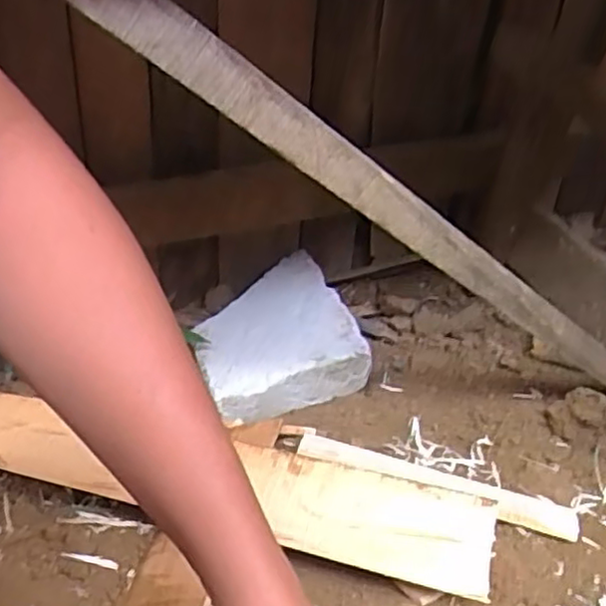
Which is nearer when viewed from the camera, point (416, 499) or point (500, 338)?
point (416, 499)

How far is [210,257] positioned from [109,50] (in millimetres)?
297

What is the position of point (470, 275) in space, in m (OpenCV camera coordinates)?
(0.142, -0.023, 0.602)

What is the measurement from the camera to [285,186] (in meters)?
0.866

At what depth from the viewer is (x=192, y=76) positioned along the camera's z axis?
0.404 metres

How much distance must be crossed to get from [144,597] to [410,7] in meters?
0.721

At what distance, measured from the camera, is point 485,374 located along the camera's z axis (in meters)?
0.903

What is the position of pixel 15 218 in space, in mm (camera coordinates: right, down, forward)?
(-121, -36, 280)

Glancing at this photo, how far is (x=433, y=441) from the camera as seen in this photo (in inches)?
31.57

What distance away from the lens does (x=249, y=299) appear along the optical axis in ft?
2.978

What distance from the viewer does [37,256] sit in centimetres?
28.7

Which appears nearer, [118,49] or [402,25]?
[118,49]

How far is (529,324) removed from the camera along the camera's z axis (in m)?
0.682

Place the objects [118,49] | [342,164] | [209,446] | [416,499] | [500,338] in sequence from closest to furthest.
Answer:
[209,446], [342,164], [416,499], [118,49], [500,338]

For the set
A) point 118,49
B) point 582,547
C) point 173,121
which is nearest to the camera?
point 582,547

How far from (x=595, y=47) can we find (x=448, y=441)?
464mm

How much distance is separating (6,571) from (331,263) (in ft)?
2.087

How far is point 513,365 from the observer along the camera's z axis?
91.6cm

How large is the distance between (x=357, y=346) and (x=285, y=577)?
0.522 meters

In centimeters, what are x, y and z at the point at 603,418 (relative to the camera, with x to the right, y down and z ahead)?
(32.0, 12.4, 76.1)

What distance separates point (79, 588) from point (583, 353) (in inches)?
21.75

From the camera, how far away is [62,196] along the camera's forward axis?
0.284 meters

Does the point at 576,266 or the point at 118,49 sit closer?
the point at 118,49
